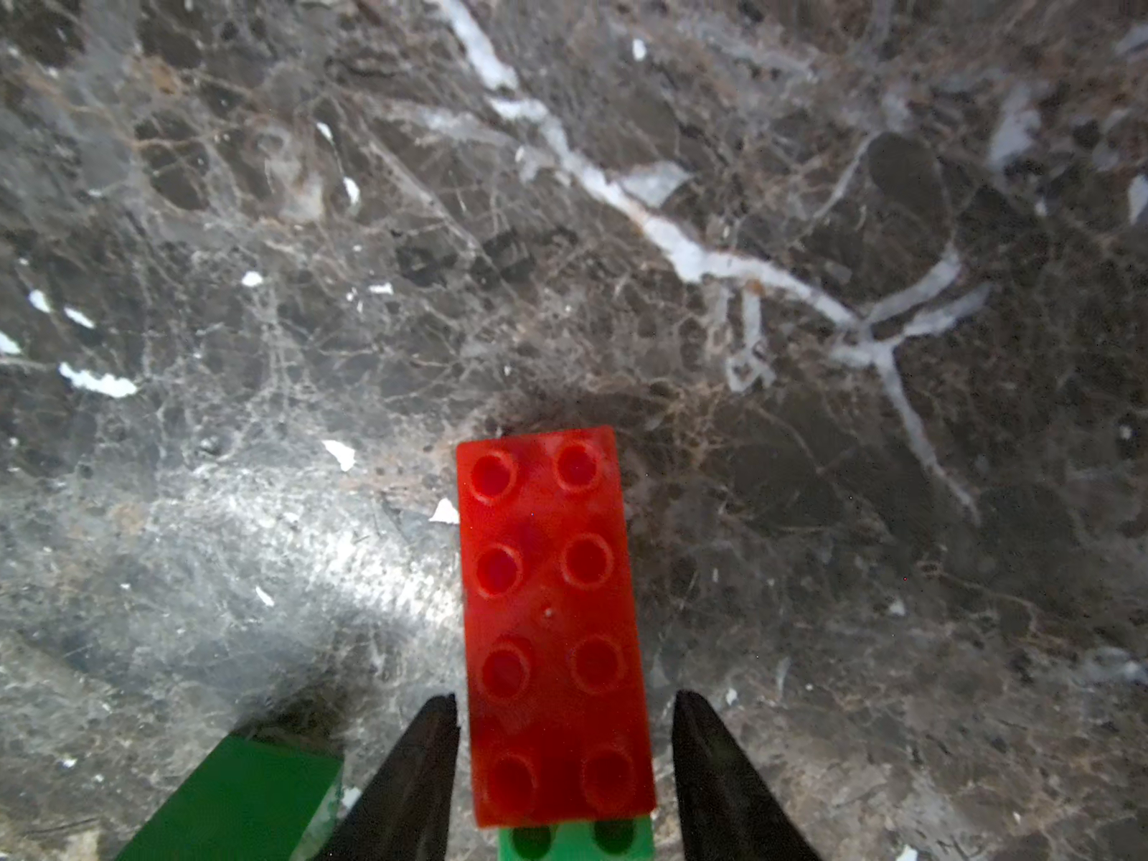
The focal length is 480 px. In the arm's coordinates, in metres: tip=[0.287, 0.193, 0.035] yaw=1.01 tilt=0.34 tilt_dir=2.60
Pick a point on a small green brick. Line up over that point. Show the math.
Small green brick: at (571, 835)
Where the gripper would land: (560, 718)
Gap right in the image ≈ 0.001 m
Gap up in the image ≈ -0.013 m
Image right, in the arm's axes = (cos(yaw), sin(yaw)) = (cos(1.01), sin(1.01)) = (0.532, 0.847)
Image up, in the arm's axes = (-sin(yaw), cos(yaw)) = (-0.847, 0.532)
Move = gap right · image right + gap up · image up = 0.001 · (0.532, 0.847) + (-0.013) · (-0.847, 0.532) = (0.012, -0.006) m
Goal = tip + move = (0.287, 0.193) + (0.012, -0.006) = (0.299, 0.187) m
Distance to move = √(0.012² + (-0.006)²) = 0.013 m
Lined up before moving (within 0.02 m)? 0.013 < 0.02, so yes
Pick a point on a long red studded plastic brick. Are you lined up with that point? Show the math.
Long red studded plastic brick: at (557, 686)
Where the gripper would land: (560, 718)
Gap right in the image ≈ -0.001 m
Gap up in the image ≈ 0.013 m
Image right, in the arm's axes = (cos(yaw), sin(yaw)) = (cos(1.01), sin(1.01)) = (0.532, 0.847)
Image up, in the arm's axes = (-sin(yaw), cos(yaw)) = (-0.847, 0.532)
Move = gap right · image right + gap up · image up = -0.001 · (0.532, 0.847) + 0.013 · (-0.847, 0.532) = (-0.012, 0.006) m
Goal = tip + move = (0.287, 0.193) + (-0.012, 0.006) = (0.275, 0.199) m
Distance to move = √((-0.012)² + 0.006²) = 0.013 m
Lined up (within 0.02 m)? 0.013 < 0.02, so yes
